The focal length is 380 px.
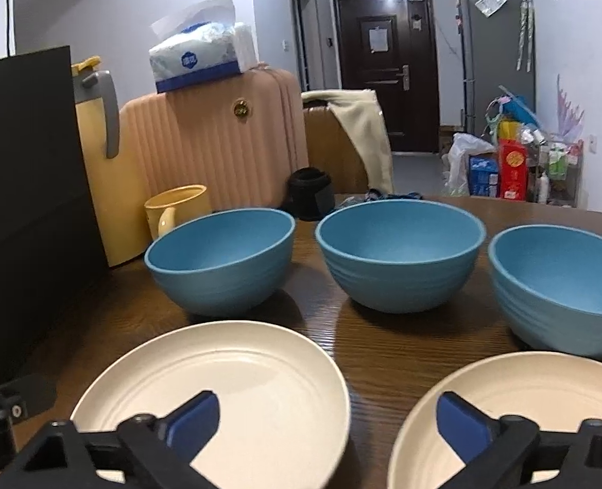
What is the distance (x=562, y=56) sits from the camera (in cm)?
174.0

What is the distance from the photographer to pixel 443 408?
0.378ft

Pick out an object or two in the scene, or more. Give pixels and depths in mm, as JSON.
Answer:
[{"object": "tissue pack", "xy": [200, 58], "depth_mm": 500}]

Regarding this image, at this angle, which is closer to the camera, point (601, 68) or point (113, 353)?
point (113, 353)

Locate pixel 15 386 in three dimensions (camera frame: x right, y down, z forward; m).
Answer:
(-0.130, 0.056, 0.128)

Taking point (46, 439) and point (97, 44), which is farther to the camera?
point (97, 44)

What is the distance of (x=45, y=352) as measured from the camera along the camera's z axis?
1.156 ft

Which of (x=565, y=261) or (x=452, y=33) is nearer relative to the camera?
(x=565, y=261)

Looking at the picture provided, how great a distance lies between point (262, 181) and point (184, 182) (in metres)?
0.14

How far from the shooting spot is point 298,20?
3530 mm

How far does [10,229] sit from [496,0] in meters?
3.24

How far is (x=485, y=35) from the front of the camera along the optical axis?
241.3 centimetres

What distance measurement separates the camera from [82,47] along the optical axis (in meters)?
2.87

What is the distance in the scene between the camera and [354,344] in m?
0.31

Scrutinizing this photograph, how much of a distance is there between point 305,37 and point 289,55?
863 mm

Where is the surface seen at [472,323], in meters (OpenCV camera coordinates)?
(0.150, 0.066, 0.307)

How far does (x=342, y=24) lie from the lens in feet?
14.18

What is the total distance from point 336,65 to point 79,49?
120.74 inches
